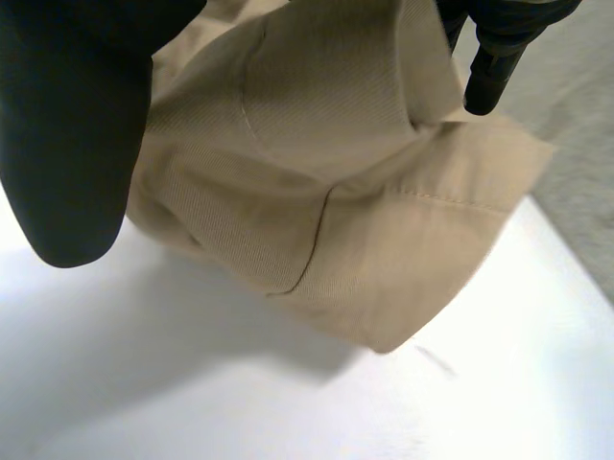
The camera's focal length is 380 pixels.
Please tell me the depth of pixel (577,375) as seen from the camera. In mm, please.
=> 372 mm
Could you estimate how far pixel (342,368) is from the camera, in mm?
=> 213 mm
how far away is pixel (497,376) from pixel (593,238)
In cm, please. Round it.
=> 44 cm
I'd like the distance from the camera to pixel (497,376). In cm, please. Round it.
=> 29 cm
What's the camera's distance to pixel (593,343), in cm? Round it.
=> 45 cm
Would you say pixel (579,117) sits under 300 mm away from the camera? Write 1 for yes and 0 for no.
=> 0
